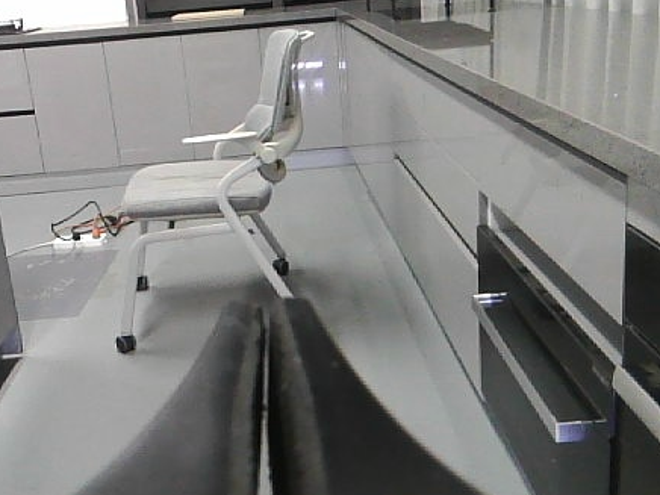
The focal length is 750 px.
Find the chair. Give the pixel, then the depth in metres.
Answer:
(214, 179), 2.258 metres

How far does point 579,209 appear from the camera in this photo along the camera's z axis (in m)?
0.983

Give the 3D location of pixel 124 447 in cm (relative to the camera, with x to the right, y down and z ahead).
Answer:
(-46.8, 45.3, 173.6)

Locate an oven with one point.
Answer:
(554, 354)

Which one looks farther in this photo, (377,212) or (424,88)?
(377,212)

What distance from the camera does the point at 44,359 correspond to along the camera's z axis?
84.73 inches

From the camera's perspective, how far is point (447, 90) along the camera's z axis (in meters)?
1.581

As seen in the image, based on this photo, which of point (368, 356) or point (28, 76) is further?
point (28, 76)

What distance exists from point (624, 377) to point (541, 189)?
316 millimetres

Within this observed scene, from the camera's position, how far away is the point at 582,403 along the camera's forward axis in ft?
3.590

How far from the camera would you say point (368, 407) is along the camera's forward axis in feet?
0.295

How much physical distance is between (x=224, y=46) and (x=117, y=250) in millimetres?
1383

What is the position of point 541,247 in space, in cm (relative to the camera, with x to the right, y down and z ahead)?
(31.1, -0.2, 115.4)

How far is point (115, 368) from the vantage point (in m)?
2.084

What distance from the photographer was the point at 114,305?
2483mm

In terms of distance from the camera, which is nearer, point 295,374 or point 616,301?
point 295,374

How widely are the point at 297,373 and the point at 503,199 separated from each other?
124.8 cm

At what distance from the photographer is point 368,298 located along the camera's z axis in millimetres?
2420
